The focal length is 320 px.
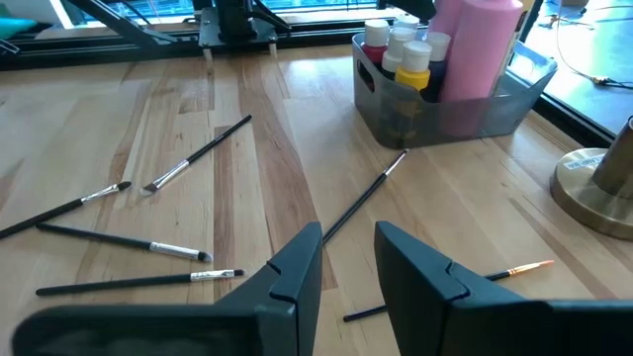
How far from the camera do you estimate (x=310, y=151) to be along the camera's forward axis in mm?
346

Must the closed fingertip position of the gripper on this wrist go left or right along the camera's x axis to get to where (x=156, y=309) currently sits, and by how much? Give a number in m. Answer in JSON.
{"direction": "left", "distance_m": 0.029}

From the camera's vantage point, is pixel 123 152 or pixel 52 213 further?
pixel 123 152

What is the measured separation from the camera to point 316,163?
0.332 meters

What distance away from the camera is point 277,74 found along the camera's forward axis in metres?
0.480

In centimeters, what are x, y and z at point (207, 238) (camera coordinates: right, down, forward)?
(-9.4, 5.0, 26.1)

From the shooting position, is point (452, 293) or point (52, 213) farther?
point (52, 213)

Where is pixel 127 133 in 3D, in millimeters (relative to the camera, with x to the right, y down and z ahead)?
(-224, -50, 364)

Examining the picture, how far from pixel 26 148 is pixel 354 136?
35.6cm

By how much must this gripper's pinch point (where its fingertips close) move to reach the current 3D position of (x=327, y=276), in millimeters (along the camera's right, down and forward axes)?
(-7, 55, 129)

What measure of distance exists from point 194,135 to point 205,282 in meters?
0.191

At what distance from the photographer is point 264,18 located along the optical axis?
54.1 cm

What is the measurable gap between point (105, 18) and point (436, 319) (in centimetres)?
58.9

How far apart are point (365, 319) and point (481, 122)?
9.80 inches

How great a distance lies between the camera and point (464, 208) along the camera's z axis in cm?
29.1

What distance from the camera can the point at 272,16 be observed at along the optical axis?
54.2 cm

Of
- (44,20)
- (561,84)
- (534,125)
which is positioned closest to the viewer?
(534,125)

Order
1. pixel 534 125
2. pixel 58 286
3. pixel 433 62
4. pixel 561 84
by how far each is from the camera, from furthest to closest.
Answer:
pixel 561 84 → pixel 534 125 → pixel 433 62 → pixel 58 286

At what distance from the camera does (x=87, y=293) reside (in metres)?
0.224

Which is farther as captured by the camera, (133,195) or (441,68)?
(441,68)

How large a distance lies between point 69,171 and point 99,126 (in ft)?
0.264

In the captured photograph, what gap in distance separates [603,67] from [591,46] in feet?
1.543

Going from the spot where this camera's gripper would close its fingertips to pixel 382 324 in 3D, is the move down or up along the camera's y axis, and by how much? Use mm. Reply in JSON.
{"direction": "down", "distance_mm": 79}

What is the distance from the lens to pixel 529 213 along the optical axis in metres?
0.288

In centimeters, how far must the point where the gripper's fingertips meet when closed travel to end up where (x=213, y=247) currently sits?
17.9

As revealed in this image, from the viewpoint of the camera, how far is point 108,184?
0.999ft

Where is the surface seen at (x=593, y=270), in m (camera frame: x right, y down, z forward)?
(0.210, 0.072, 0.246)
